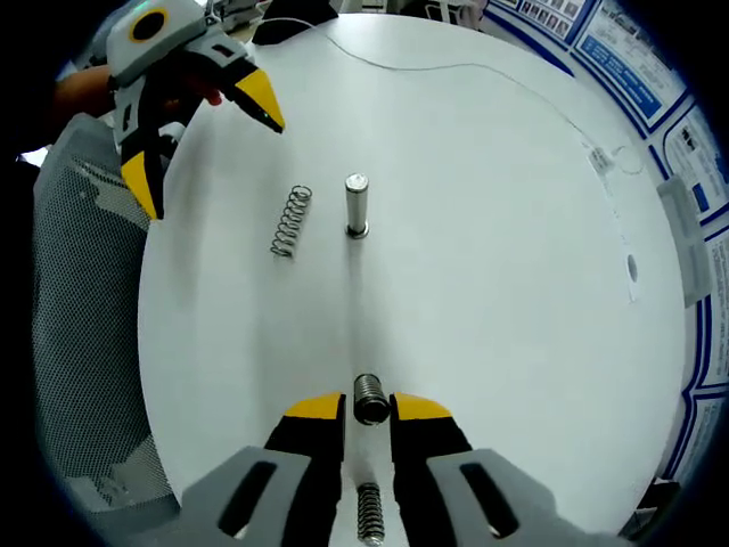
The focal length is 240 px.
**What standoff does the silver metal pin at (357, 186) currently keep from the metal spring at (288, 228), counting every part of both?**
3 centimeters

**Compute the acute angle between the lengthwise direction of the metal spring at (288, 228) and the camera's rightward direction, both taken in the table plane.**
78 deg

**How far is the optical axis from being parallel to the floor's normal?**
14 deg

